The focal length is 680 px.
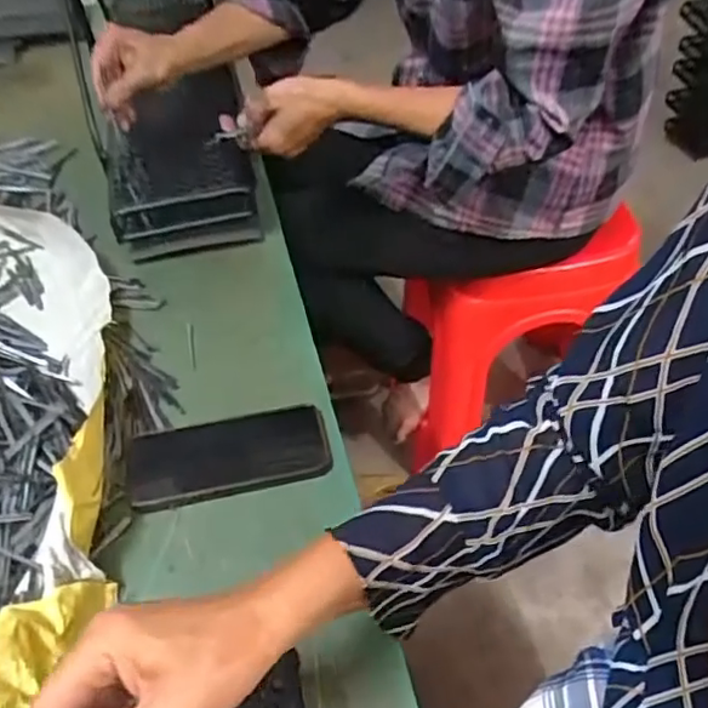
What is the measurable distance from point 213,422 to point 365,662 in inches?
10.54

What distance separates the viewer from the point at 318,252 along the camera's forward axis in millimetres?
976

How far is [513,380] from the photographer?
4.997 ft

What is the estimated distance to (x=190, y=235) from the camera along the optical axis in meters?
0.801

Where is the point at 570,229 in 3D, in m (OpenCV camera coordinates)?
(0.278, -0.153, 0.897)

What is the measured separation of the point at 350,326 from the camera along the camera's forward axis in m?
1.116

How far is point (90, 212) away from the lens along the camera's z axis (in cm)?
94.9

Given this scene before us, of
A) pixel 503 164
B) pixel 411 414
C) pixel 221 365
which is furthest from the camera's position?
pixel 411 414

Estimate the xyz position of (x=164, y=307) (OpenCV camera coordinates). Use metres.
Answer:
(-0.195, -0.043, 0.747)

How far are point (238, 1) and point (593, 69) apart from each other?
46.1 cm

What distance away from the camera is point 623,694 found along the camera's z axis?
37.8 centimetres

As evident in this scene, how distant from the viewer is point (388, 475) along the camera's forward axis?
4.325 feet

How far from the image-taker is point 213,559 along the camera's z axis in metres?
0.530

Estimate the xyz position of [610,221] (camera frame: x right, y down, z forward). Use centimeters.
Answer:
(35.0, -17.4, 95.2)

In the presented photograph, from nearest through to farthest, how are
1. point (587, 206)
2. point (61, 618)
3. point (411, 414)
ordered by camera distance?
point (61, 618) < point (587, 206) < point (411, 414)

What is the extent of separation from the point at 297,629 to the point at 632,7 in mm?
632

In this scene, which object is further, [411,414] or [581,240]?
[411,414]

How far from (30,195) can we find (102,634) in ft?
2.519

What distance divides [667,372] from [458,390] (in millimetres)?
803

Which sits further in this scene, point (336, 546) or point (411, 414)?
point (411, 414)

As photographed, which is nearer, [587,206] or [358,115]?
[358,115]

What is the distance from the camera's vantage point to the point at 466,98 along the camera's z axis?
72.7 centimetres

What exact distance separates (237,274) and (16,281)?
0.233 metres
